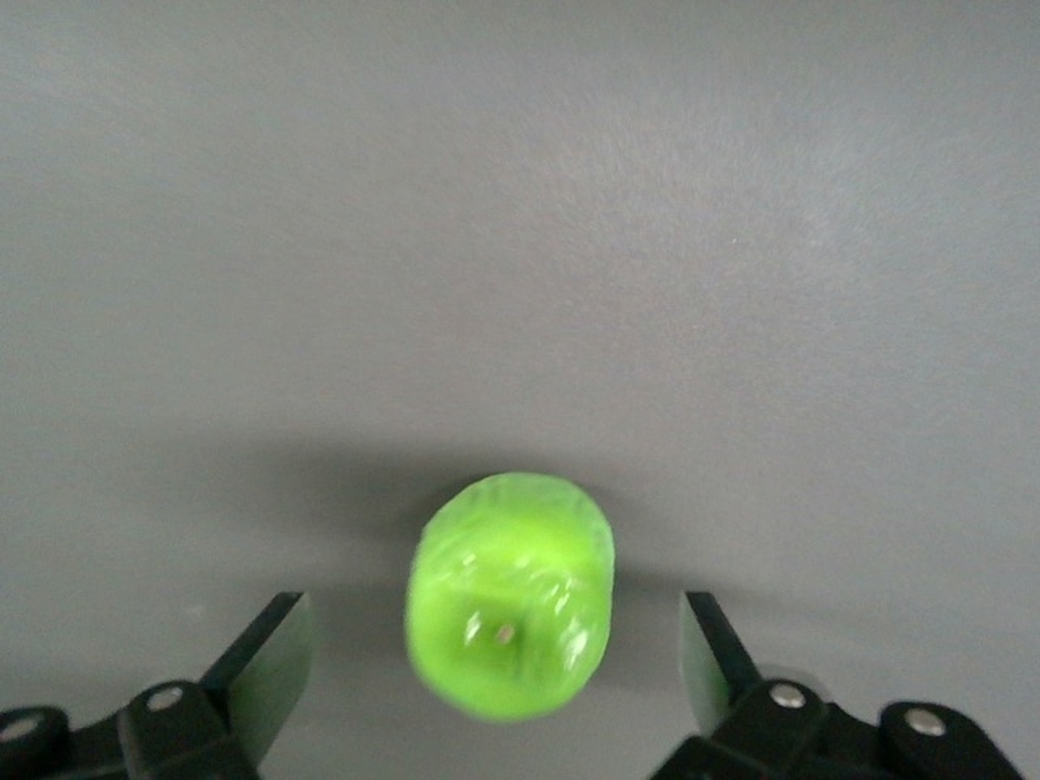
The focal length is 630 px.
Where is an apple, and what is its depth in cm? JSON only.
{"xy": [512, 593], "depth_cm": 16.4}
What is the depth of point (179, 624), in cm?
25.0
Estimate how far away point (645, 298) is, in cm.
22.8
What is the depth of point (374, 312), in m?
0.23
